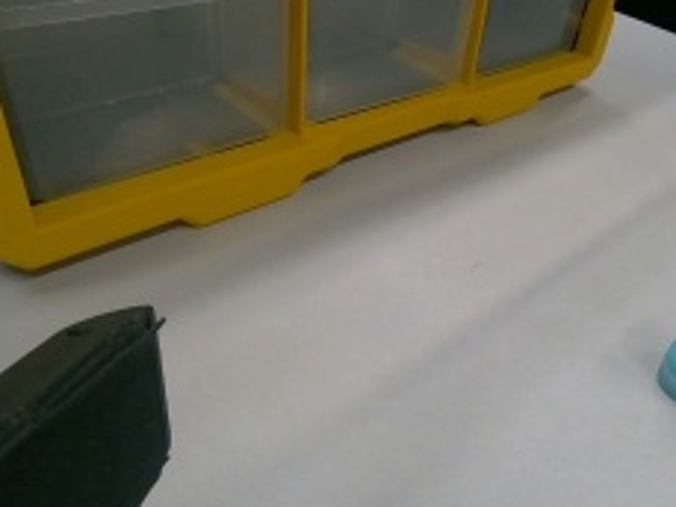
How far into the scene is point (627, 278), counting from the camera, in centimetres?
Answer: 27.3 cm
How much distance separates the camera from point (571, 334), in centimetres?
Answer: 24.2 cm
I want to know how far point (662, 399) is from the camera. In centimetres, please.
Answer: 21.7 cm
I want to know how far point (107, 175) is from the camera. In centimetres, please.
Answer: 25.8 cm
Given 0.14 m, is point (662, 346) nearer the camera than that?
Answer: no
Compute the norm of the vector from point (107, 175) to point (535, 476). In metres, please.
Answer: 0.191 m
